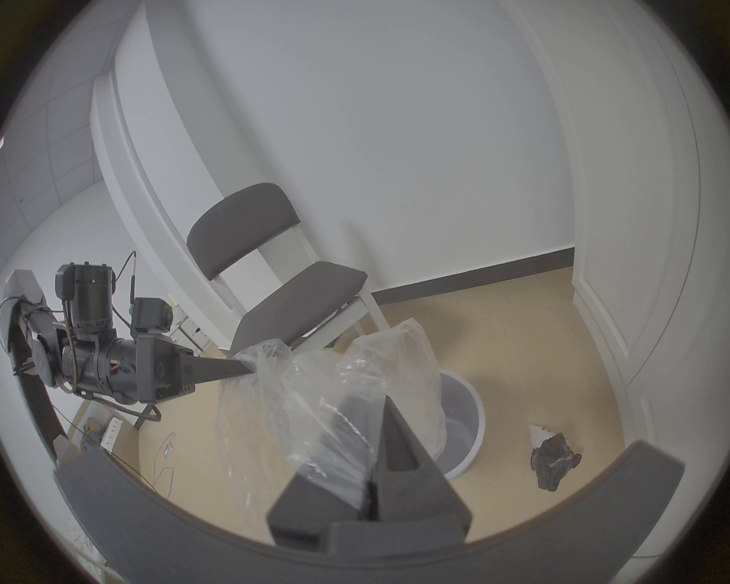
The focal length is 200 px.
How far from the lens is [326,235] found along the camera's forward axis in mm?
921

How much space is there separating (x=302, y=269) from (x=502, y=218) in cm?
88.4

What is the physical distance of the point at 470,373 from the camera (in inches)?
21.57

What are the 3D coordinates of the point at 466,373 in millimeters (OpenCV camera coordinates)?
(320, 256, 555)

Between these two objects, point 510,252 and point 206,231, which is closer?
point 206,231

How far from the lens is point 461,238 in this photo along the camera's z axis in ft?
2.402

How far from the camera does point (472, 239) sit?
2.354 ft

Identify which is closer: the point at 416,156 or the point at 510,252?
the point at 416,156

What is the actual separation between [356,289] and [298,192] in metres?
0.677

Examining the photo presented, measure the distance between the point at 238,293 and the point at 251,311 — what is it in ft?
1.682

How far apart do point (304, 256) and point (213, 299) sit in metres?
0.819

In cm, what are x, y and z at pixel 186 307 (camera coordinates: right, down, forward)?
(-134.9, 11.0, 116.1)

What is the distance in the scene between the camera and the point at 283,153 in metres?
0.710

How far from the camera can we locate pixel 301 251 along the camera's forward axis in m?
0.926

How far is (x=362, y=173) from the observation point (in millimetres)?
689

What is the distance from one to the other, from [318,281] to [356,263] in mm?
483

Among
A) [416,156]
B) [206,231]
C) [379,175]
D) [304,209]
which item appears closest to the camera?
[206,231]

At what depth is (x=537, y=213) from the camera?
55.5 centimetres

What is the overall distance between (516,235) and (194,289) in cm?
180.1

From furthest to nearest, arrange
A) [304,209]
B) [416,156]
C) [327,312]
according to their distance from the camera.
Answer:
[304,209] > [416,156] > [327,312]

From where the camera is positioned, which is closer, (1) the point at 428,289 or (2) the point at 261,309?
(2) the point at 261,309

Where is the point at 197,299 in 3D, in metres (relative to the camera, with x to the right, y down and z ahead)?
(-1.132, 0.042, 1.069)

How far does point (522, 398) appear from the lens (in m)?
0.402
